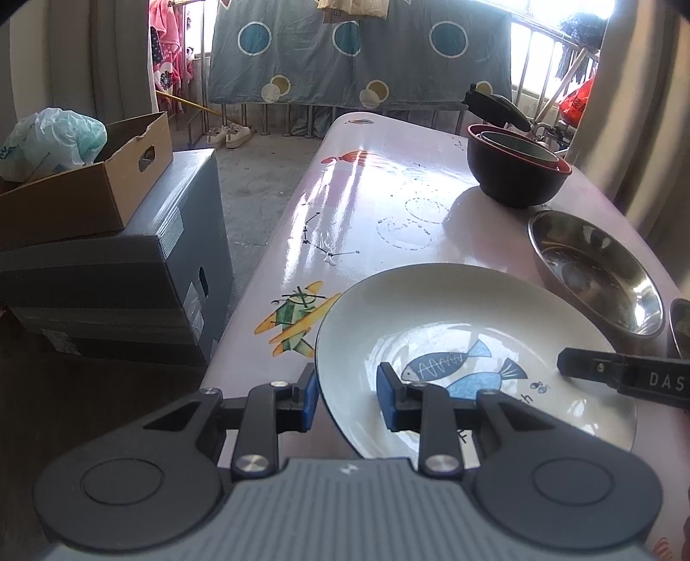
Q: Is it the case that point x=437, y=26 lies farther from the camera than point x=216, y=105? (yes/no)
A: no
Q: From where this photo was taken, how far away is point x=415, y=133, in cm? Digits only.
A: 57.2
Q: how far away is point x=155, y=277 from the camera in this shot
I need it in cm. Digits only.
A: 45.4
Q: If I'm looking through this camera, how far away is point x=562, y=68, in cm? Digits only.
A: 123.5
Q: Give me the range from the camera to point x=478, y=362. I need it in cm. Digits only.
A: 18.5
